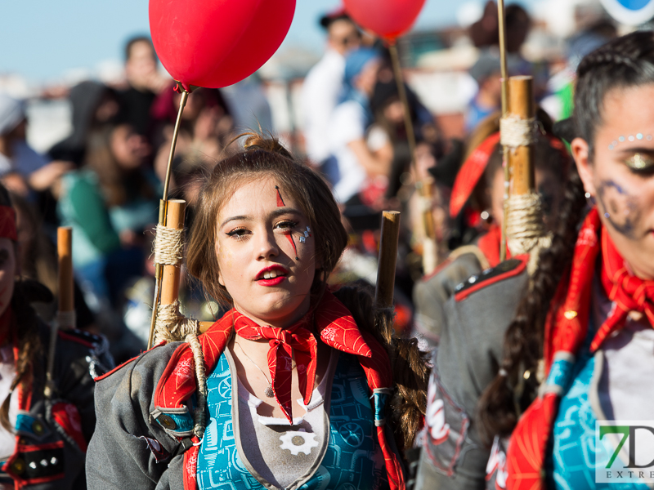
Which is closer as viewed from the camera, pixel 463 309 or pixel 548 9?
pixel 463 309

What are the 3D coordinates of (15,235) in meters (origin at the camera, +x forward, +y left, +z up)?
(6.61, 1.16, 0.04)

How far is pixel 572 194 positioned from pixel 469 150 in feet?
16.4

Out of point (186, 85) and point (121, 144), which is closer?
point (186, 85)

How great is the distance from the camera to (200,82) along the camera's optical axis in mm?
5696

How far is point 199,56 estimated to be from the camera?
5.48 metres

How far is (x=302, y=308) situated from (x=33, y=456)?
152 cm

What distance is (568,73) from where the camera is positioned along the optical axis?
1022cm

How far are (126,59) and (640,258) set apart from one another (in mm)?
11613

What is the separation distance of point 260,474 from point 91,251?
7988mm

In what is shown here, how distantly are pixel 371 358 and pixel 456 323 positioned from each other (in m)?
1.27

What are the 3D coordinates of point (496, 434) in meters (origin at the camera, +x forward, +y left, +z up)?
(3.48, -0.33, -0.37)

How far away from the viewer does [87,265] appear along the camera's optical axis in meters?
12.4

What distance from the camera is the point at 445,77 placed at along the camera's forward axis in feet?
108

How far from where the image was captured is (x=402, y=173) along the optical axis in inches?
511

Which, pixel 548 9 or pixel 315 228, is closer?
pixel 315 228

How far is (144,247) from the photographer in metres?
12.7

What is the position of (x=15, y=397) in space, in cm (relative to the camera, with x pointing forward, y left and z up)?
(631, 111, -55)

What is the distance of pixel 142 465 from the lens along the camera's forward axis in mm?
4733

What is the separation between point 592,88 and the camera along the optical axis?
136 inches

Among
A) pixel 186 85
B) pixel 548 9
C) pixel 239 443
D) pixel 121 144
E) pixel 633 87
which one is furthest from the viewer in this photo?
pixel 548 9

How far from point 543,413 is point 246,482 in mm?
1331

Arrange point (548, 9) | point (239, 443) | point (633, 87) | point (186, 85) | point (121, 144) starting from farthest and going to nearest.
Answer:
point (548, 9), point (121, 144), point (186, 85), point (239, 443), point (633, 87)
